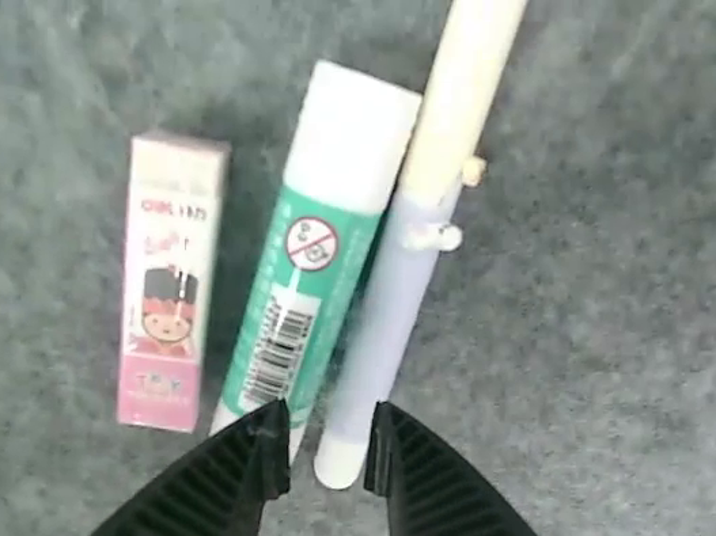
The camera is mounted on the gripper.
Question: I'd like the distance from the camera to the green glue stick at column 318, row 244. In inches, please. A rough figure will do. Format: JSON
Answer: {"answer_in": 5}

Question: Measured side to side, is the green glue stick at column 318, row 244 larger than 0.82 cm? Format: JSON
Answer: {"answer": true}

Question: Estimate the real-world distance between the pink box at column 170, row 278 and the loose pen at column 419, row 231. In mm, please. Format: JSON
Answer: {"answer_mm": 50}

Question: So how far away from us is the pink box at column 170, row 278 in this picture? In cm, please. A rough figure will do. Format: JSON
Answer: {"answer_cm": 12}

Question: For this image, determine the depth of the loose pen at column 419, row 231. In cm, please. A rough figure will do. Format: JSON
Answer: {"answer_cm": 12}

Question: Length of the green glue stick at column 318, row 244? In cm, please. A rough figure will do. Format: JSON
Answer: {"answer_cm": 7}

